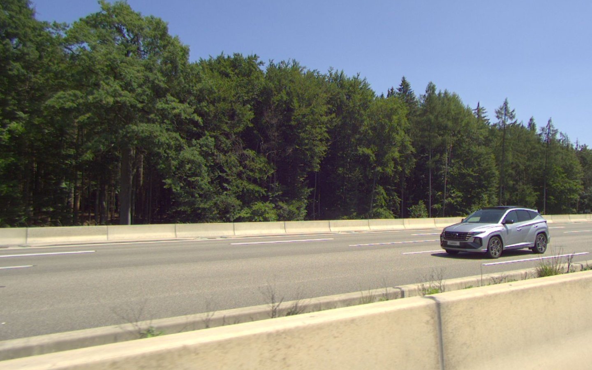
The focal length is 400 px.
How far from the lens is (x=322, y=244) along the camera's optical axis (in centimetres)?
1735

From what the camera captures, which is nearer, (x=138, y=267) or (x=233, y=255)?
(x=138, y=267)

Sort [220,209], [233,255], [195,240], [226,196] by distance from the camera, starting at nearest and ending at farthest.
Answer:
[233,255] → [195,240] → [226,196] → [220,209]

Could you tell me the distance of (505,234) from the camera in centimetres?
1364

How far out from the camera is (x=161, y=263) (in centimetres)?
1207

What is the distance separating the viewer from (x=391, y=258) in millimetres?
12702

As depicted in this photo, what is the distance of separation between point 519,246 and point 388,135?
48.7 m

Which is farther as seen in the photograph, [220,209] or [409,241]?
[220,209]

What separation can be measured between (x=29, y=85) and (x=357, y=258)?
140ft

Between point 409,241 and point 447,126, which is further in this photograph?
point 447,126

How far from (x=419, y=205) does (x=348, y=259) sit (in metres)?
62.3

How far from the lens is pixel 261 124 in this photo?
54.7m

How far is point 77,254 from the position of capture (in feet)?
48.2

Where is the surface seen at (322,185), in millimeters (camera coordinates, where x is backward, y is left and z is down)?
(-66621, -4496, 18)

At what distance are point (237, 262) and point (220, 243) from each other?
735 centimetres

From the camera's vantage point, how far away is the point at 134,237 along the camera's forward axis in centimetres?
2175

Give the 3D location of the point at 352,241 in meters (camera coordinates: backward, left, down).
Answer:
(-19.05, -2.67, 2.56)

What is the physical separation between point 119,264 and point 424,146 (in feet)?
218

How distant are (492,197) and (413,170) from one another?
1499cm

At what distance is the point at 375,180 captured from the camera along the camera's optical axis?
6939cm

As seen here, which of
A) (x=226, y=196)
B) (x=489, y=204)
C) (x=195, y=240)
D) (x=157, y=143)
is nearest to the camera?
(x=195, y=240)

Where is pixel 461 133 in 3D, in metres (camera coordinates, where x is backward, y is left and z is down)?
(-76.03, -31.43, -9.28)

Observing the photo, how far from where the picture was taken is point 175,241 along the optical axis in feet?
65.9
